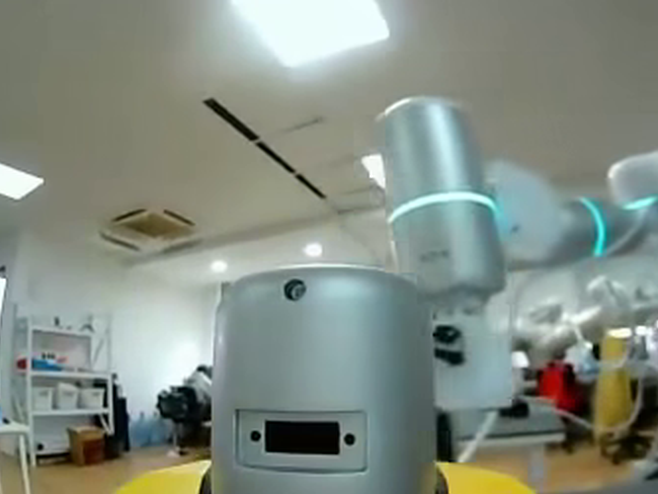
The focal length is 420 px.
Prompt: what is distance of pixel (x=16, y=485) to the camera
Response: 227 cm.

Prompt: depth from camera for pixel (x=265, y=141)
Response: 297 cm.

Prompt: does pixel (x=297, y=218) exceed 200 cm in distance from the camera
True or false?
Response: True.

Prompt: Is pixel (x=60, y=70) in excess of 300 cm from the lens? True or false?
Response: False.

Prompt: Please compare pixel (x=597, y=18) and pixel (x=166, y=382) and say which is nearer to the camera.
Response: Pixel (x=597, y=18).

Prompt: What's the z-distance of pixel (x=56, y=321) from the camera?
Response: 403 cm.

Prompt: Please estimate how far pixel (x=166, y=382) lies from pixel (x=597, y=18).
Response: 592 cm.

